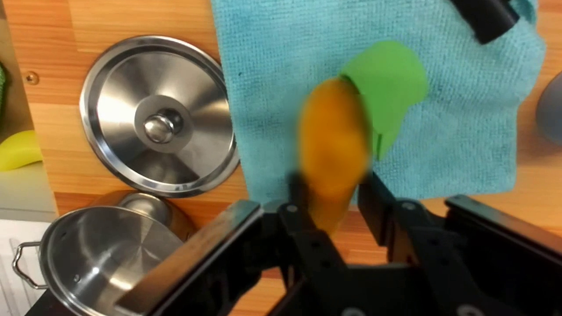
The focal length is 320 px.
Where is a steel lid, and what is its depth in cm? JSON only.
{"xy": [131, 88], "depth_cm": 18.6}
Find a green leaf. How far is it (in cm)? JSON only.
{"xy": [390, 83], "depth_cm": 15.3}
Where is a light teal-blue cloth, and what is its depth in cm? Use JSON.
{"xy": [281, 65], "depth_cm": 17.1}
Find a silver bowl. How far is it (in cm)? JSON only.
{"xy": [113, 245], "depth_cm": 21.9}
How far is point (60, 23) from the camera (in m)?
0.176
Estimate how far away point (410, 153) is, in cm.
18.5
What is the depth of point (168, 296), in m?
0.080
